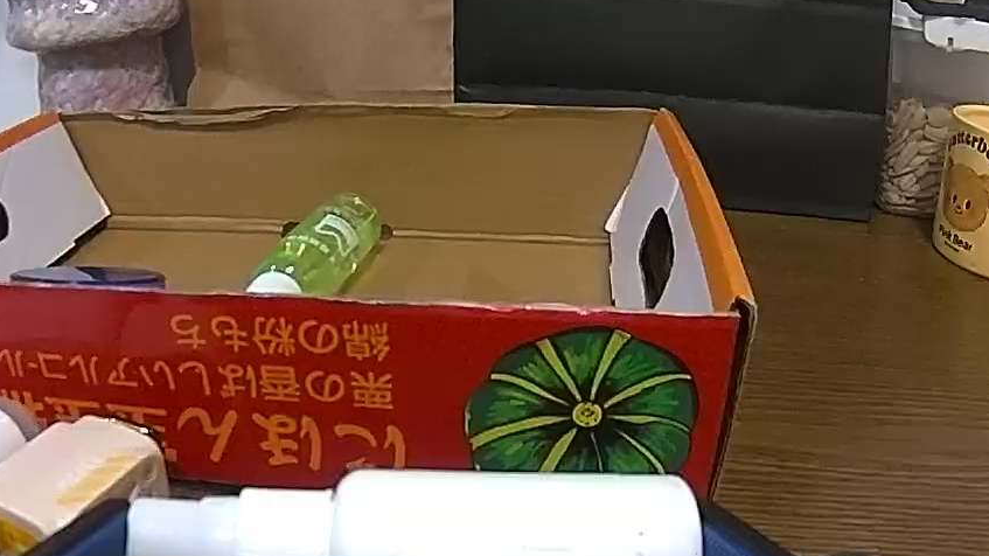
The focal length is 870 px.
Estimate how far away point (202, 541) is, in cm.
12.6
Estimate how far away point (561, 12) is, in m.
0.47
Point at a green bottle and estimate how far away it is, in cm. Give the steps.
Location: (320, 255)
Edge pixels: (290, 231), (348, 282)
Span in pixels = √((348 − 290)² + (282 − 231)²) = 77 px
Real span ≈ 3.3 cm
Depth = focal length × real span ÷ span in pixels = 870 × 3.3 ÷ 77 = 37.3 cm
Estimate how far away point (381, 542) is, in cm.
12.4
